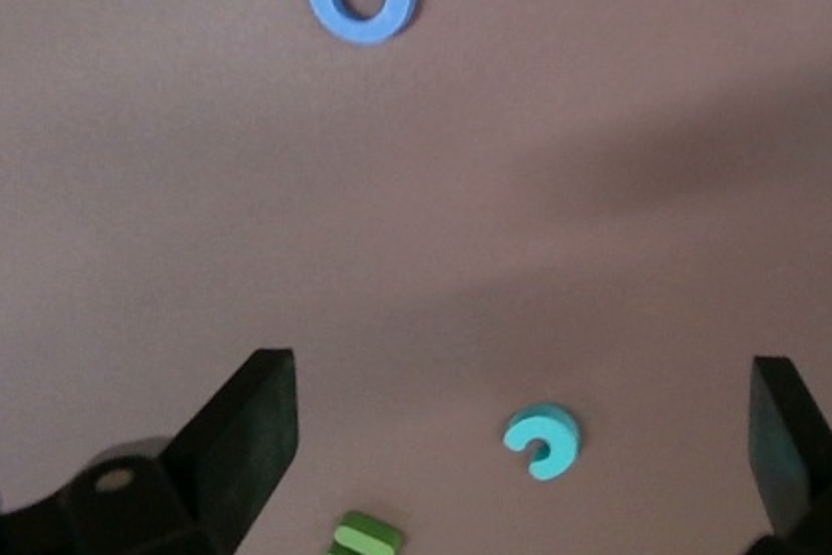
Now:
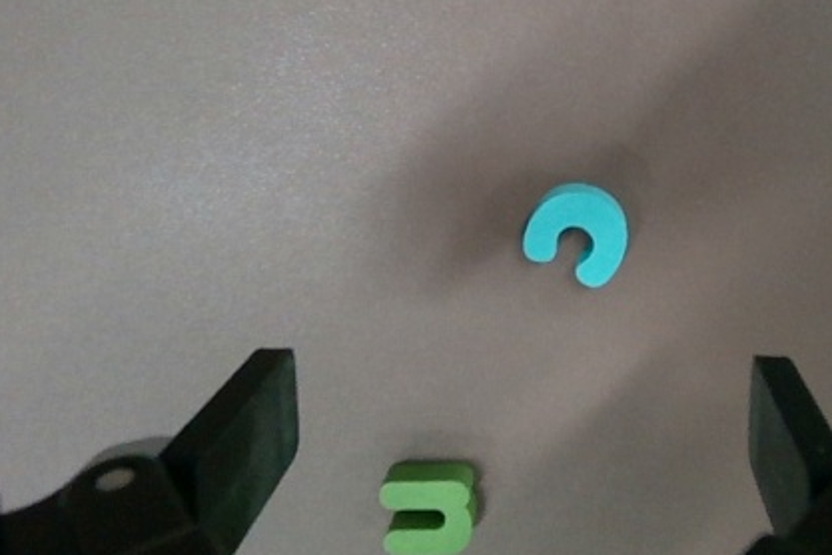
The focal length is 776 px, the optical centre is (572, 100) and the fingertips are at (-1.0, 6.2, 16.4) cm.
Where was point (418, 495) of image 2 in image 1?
[358, 542]
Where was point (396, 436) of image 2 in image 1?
[360, 495]
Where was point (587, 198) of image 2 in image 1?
[555, 425]
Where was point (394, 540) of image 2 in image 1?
out of view
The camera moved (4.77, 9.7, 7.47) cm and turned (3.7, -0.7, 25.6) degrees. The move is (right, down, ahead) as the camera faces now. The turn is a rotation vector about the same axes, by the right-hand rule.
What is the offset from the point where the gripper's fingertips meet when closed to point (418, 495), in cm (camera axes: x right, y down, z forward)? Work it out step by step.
Match in image 1: (358, 542)
Lens distortion: small
With the camera's turn undone = (358, 542) rotated by (-3.7, 0.7, -25.6) degrees = (591, 659)
Disparity in x = 591 - 418 = 173 px
Pixels from centre = 591 - 572 = 19 px
Depth = (focal length * move right - pixels from centre * move ahead) / disparity = (776 * 4.77 - 19 * 7.47) / 173 = (3701.52 - 141.93) / 173 = 3559.59 / 173 = 20.6 cm
Right of the camera = (x - centre x) * depth / focal length = (418 - 572) * 20.6 / 776 = -4.1 cm
Down from the camera = (y - centre y) * depth / focal length = (495 - 100) * 20.6 / 776 = 10.5 cm
From the fingertips = (right, down, depth) - fingertips = (-4.1, 10.5, 20.6) - (-1.0, 6.2, 16.4) = (-3.1, 4.3, 4.2) cm
Would the fingertips close on that exact spot? no
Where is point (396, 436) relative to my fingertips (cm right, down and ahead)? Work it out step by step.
Match in image 1: (360, 495)
Lens distortion: small
With the camera's turn undone = (360, 495) rotated by (-3.7, 0.7, -25.6) degrees = (571, 612)
Disparity in y = 612 - 436 = 176 px
Pixels from centre = 612 - 100 = 512 px
Depth = (focal length * move down - pixels from centre * move ahead) / disparity = (776 * 9.7 - 512 * 7.47) / 176 = (7527.2 - 3824.64) / 176 = 3702.56 / 176 = 21.0 cm
Right of the camera = (x - centre x) * depth / focal length = (396 - 572) * 21.0 / 776 = -4.8 cm
Down from the camera = (y - centre y) * depth / focal length = (436 - 100) * 21.0 / 776 = 9.1 cm
From the fingertips = (right, down, depth) - fingertips = (-4.8, 9.1, 21.0) - (-1.0, 6.2, 16.4) = (-3.8, 2.9, 4.6) cm
Would the fingertips close on that exact spot? no
